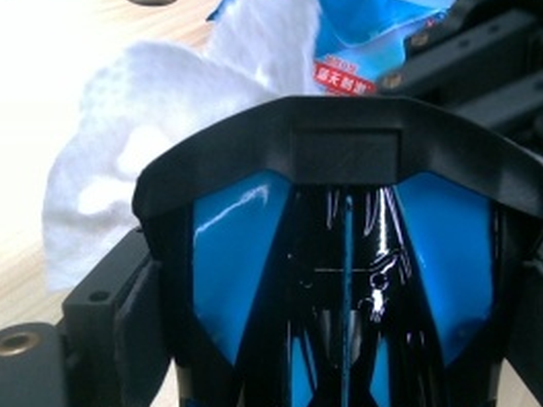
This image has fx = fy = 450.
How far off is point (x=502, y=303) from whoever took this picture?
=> 3.0 inches
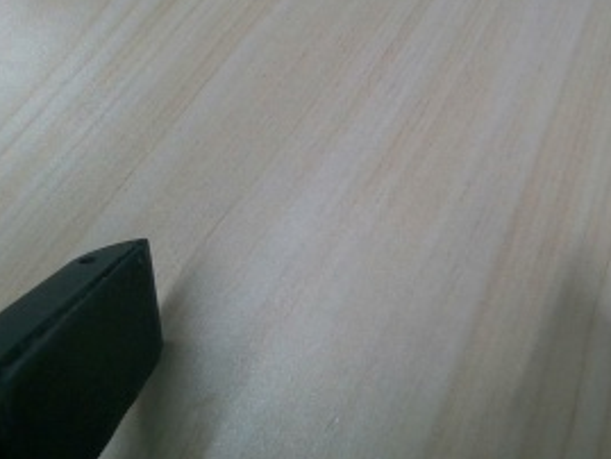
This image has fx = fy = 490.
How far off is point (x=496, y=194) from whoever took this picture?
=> 4.3 inches
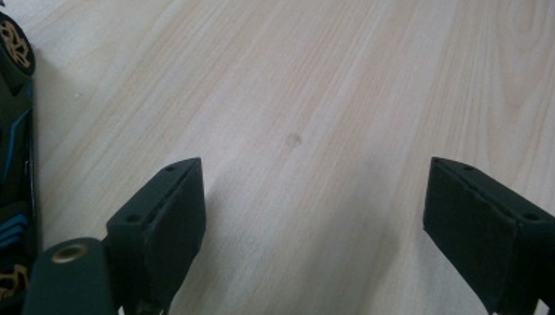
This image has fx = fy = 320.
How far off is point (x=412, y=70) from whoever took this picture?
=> 5.7 inches
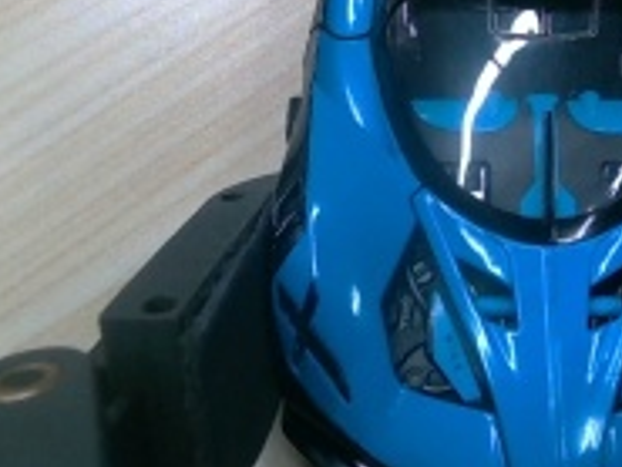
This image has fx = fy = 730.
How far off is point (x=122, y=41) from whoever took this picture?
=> 5.5 inches
